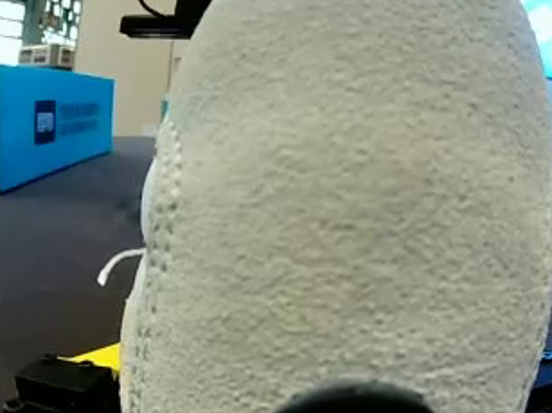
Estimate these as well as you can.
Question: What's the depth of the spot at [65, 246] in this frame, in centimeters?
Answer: 23.8

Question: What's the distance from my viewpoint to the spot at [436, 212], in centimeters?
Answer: 4.4

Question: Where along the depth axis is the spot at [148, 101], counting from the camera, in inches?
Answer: 93.7

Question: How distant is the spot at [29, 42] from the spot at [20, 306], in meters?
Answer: 6.956

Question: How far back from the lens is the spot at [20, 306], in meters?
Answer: 0.158

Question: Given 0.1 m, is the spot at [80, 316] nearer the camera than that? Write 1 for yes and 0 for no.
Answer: 0

